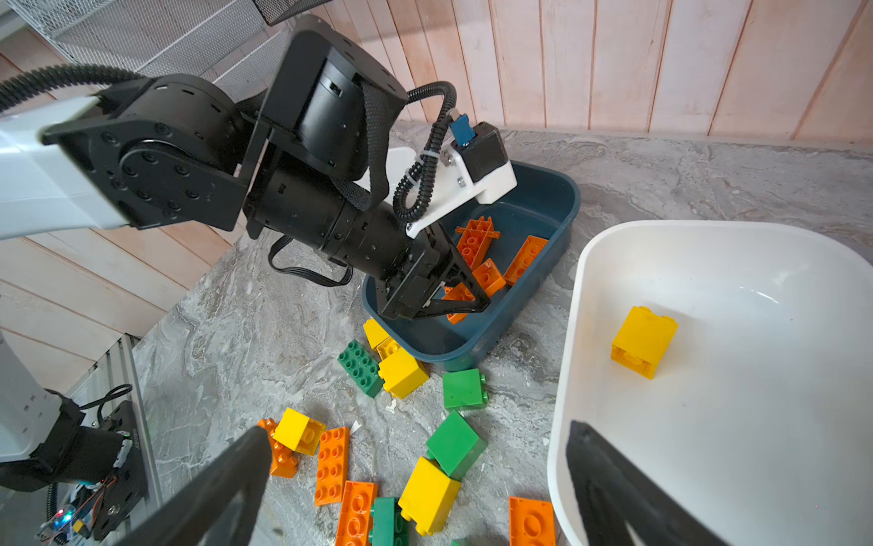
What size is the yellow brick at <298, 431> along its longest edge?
About 0.05 m.
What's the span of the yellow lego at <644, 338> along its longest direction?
It's about 0.05 m long.
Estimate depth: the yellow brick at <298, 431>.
0.33 m from the camera.
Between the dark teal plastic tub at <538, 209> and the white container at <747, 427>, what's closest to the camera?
It looks like the white container is nearer.
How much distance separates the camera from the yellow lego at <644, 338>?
Its depth is about 0.24 m.
